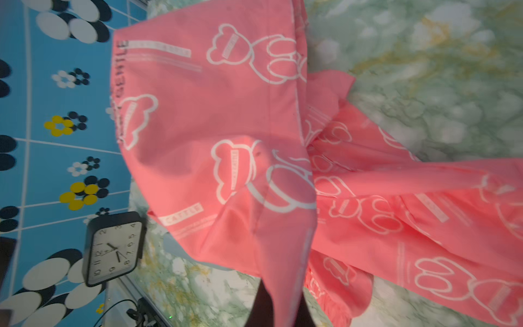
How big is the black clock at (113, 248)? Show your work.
Physical span ≈ 15.4 cm
Opposite edges: (110, 279), (118, 214)
Apparent span = sqrt((118 - 110)^2 + (279 - 214)^2) = 65 px
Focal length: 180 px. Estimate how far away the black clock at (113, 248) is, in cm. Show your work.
Distance from the camera = focal length * physical span / apparent span = 180 * 15.4 / 65 = 42.6 cm
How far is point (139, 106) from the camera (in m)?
0.11
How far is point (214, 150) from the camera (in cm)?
11.3
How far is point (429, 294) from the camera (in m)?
0.15
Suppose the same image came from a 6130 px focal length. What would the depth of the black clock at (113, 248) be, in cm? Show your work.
Distance from the camera = focal length * physical span / apparent span = 6130 * 15.4 / 65 = 1452.3 cm
